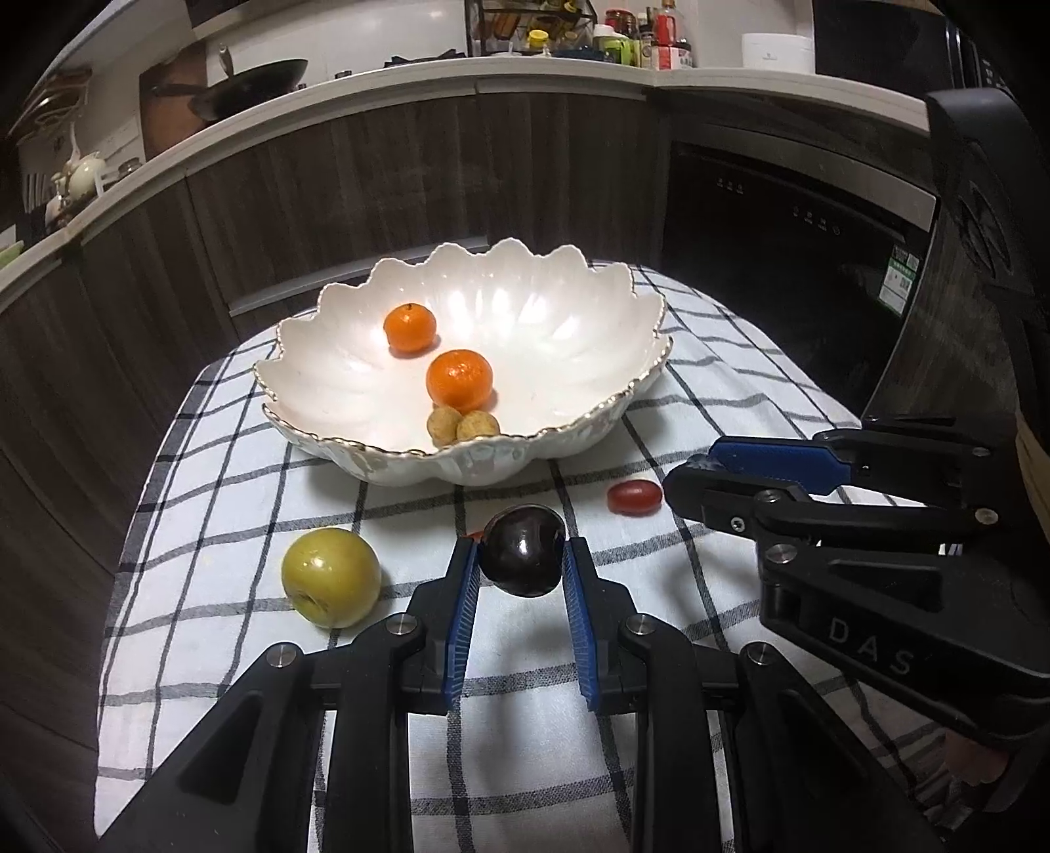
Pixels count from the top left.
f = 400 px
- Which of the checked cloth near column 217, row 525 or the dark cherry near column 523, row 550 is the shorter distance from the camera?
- The dark cherry sits closer.
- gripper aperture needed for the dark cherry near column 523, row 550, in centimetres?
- Approximately 2.4 cm.
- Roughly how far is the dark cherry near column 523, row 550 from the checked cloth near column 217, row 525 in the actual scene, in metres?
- It comes to 0.230 m.
